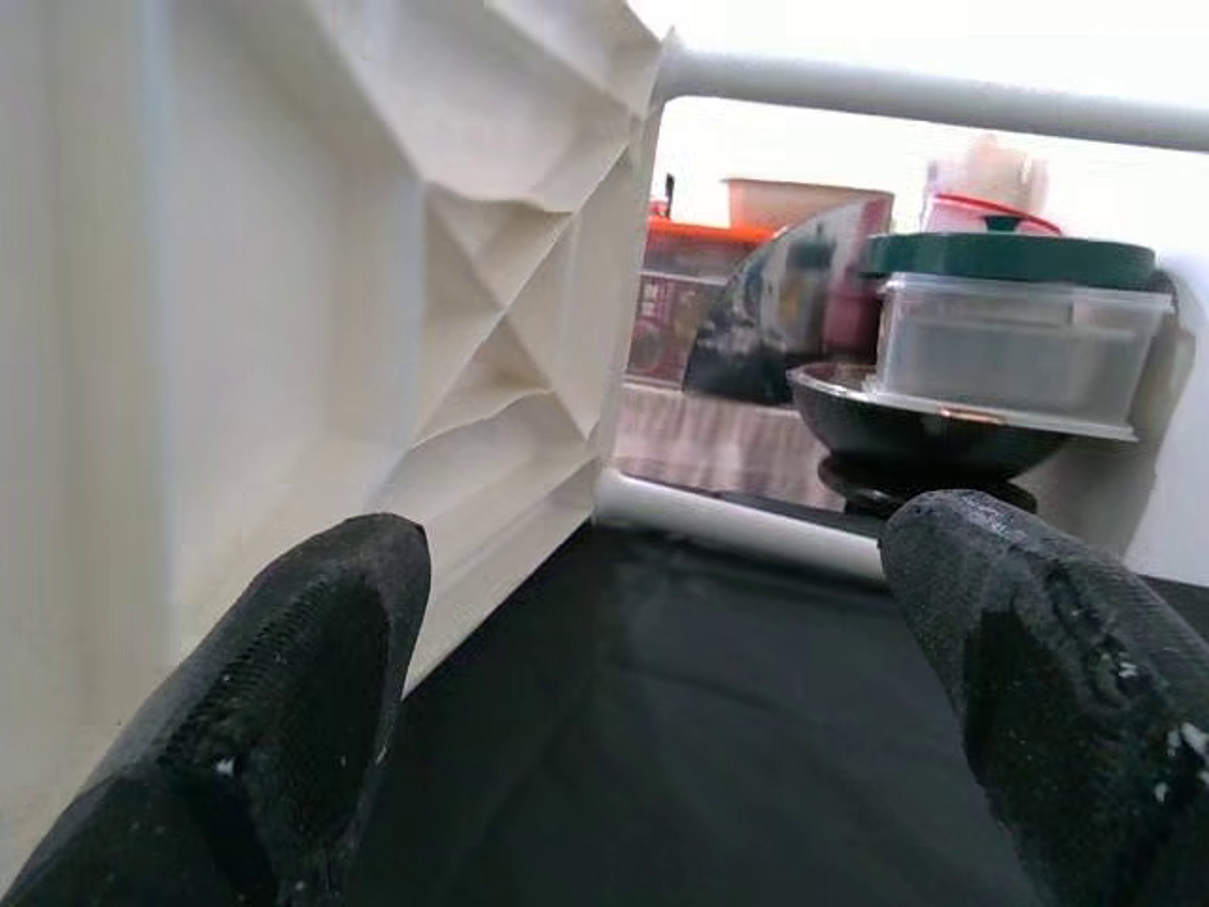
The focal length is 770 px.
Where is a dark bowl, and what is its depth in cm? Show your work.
Position in the image: (862, 429)
Opposite edges: (792, 389), (1024, 471)
Span in pixels = sqrt((1024 - 792)^2 + (471 - 389)^2) = 246 px
True span: about 27.3 cm
Distance from the camera = focal length * true span / span in pixels = 770 * 27.3 / 246 = 85.5 cm
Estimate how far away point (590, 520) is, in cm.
66.7
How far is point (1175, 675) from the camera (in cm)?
6.1
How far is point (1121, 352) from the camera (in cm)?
82.3
